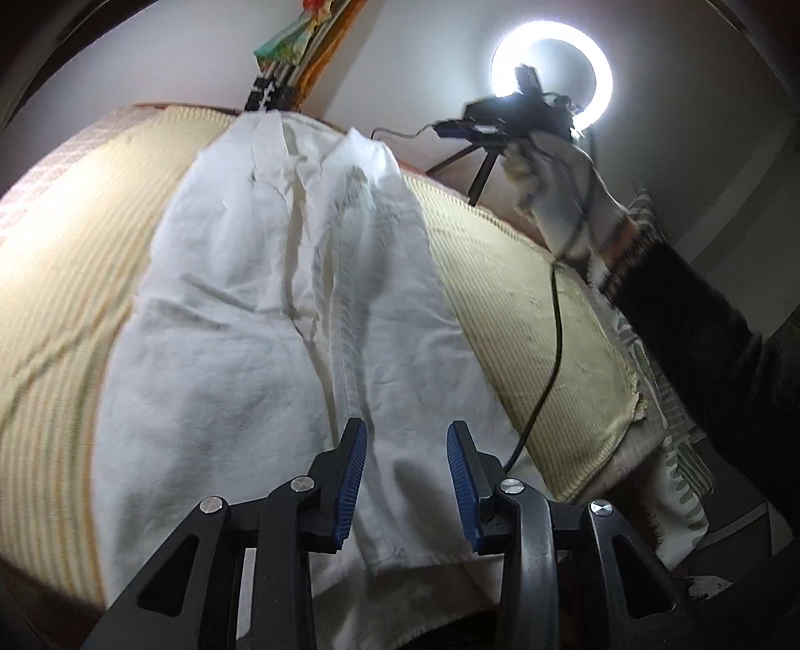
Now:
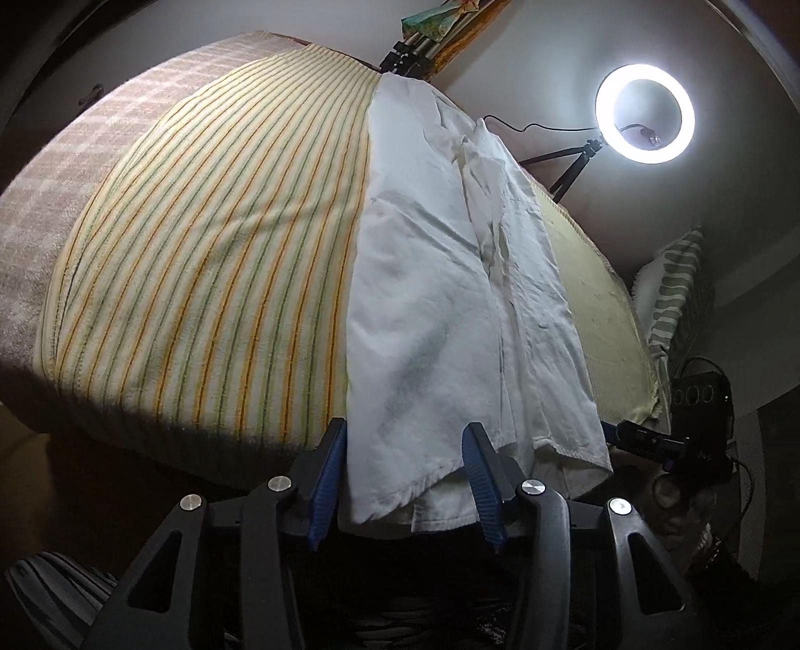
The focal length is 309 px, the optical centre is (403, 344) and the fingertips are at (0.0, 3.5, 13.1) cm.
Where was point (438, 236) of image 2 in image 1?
[216, 310]
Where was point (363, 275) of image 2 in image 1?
[107, 405]
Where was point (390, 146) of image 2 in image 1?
[184, 209]
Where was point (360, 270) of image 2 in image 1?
[105, 400]
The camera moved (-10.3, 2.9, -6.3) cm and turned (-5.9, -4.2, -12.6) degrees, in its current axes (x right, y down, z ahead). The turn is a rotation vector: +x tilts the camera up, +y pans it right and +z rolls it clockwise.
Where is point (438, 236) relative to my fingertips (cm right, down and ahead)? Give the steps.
In image 1: (216, 310)
Lens distortion: too large to triangulate
Depth ≈ 20.2 cm
Right of the camera ≈ 2.4 cm
Down from the camera ≈ -7.4 cm
From the fingertips = (right, down, depth) - fingertips = (2.4, -7.4, 20.2) - (0.0, 3.5, 13.1) = (2.4, -10.9, 7.1) cm
Between the fingers? no
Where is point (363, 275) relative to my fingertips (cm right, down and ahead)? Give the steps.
In image 1: (107, 405)
Lens distortion: too large to triangulate
Depth ≈ 15.5 cm
Right of the camera = (x - centre x) * depth / focal length = (363 - 403) * 15.5 / 309 = -2.0 cm
Down from the camera = (y - centre y) * depth / focal length = (275 - 344) * 15.5 / 309 = -3.5 cm
From the fingertips = (right, down, depth) - fingertips = (-2.0, -3.5, 15.5) - (0.0, 3.5, 13.1) = (-2.0, -7.0, 2.4) cm
Between the fingers? no
